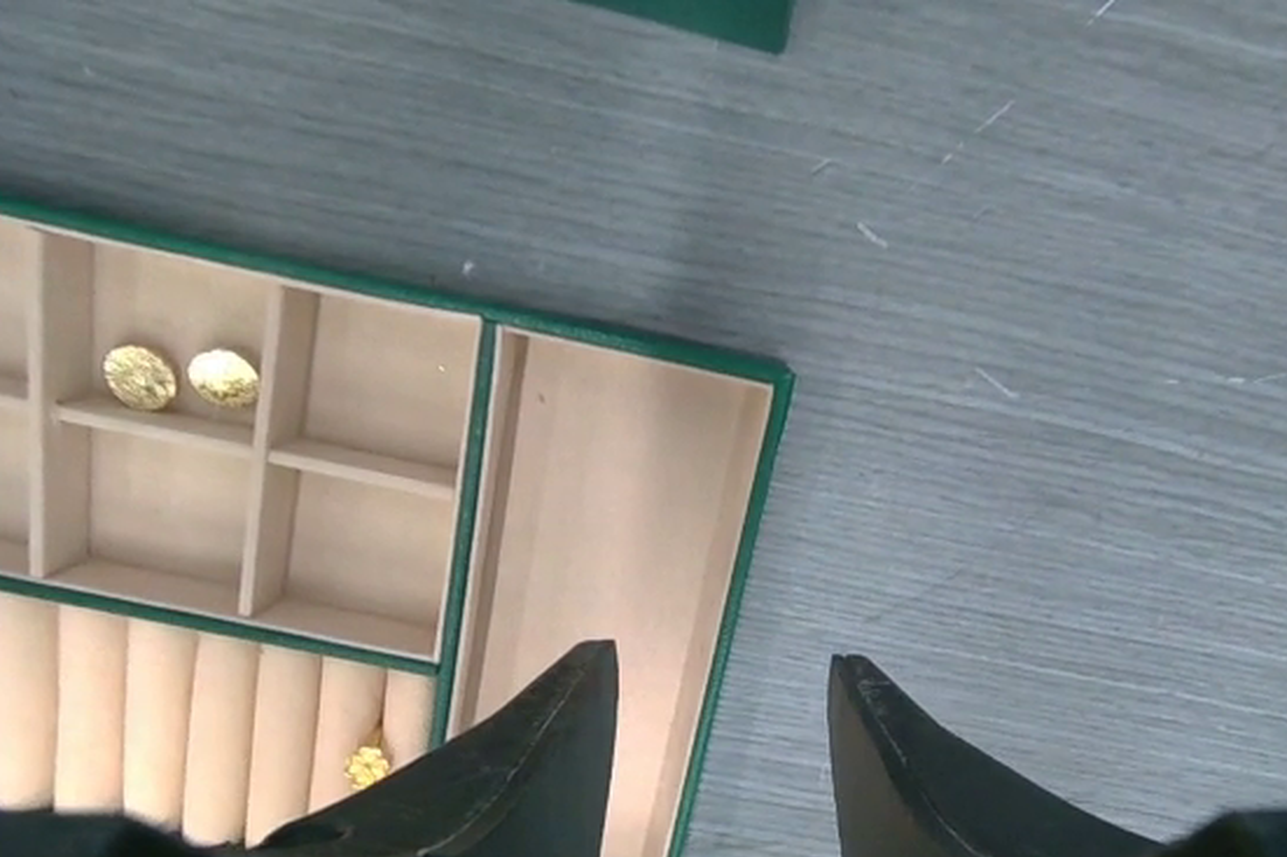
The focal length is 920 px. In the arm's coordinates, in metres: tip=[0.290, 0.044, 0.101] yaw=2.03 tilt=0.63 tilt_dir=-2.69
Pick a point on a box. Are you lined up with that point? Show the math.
Box: at (463, 489)
Where the gripper would land if it went straight down: (721, 560)
Error right in the image ≈ -0.060 m
Error up in the image ≈ 0.017 m
Image right, in the arm's axes = (cos(yaw), sin(yaw)) = (cos(2.03), sin(2.03)) = (-0.443, 0.896)
Image up, in the arm's axes = (-sin(yaw), cos(yaw)) = (-0.896, -0.443)
Move = error right × image right + error up × image up = -0.060 × (-0.443, 0.896) + 0.017 × (-0.896, -0.443) = (0.011, -0.061) m
Target = tip + move = (0.290, 0.044) + (0.011, -0.061) = (0.301, -0.017) m
Distance to move = √(0.011² + (-0.061)²) = 0.062 m
Lined up (within 0.02 m)? 0.062 ≥ 0.02, so no
